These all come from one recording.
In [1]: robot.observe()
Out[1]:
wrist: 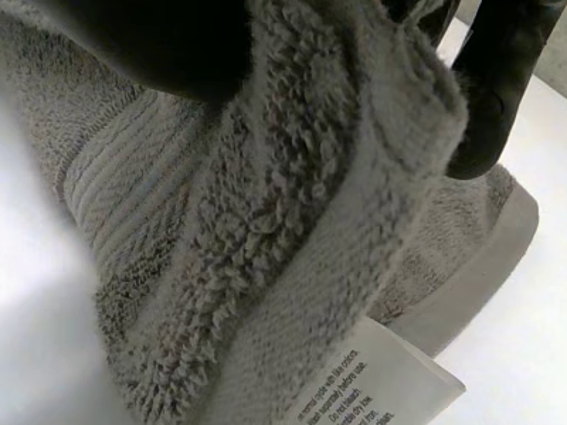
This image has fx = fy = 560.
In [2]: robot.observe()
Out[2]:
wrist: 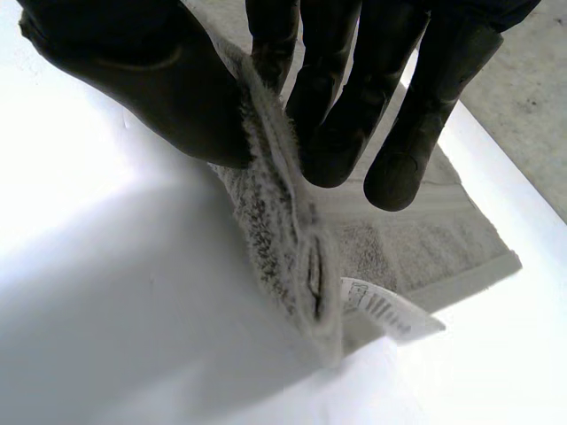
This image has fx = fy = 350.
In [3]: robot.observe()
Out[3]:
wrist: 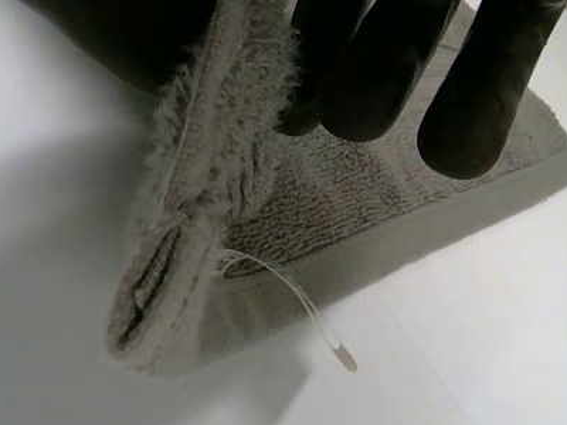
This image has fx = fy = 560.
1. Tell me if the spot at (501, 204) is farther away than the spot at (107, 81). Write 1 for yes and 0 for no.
1
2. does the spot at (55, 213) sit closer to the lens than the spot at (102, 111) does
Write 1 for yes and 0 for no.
1
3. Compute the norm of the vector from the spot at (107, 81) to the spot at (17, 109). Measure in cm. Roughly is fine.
3
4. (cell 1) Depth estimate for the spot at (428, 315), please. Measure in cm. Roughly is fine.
23
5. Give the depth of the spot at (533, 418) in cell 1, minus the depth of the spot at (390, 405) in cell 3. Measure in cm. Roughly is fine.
5
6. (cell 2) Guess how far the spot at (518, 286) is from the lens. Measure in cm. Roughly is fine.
34
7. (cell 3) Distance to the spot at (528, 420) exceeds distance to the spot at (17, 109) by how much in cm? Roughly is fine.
5
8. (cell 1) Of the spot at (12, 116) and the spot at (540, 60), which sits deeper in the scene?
spot at (540, 60)
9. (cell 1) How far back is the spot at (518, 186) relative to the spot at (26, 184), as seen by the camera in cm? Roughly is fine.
11
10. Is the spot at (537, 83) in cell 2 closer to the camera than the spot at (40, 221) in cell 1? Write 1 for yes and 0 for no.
0
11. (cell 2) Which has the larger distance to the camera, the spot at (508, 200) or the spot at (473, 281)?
spot at (508, 200)
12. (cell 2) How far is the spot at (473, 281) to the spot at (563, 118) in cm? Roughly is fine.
41
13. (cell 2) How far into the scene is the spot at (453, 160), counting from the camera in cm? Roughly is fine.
46
